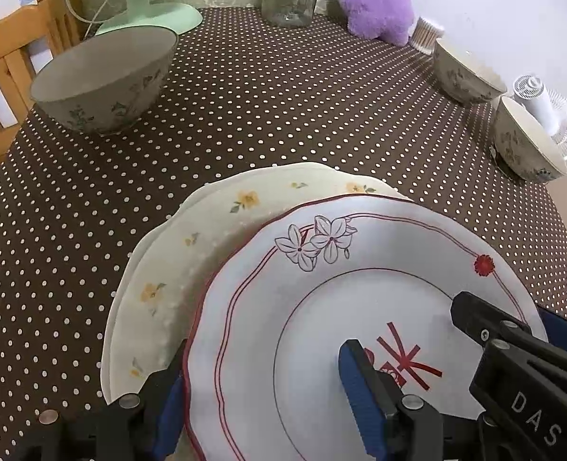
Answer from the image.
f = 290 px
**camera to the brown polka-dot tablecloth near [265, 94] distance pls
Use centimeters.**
The brown polka-dot tablecloth near [265, 94] sits about 26.0 cm away.

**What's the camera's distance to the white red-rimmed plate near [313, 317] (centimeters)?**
Maybe 13.0 cm.

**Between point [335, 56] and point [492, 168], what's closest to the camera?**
It's point [492, 168].

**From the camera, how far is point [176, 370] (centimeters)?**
About 8.8 cm from the camera.

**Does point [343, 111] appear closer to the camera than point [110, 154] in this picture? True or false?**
False.

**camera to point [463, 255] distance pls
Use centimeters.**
It's about 13.8 cm away.

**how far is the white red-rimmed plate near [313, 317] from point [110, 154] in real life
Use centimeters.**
approx 19.6 cm

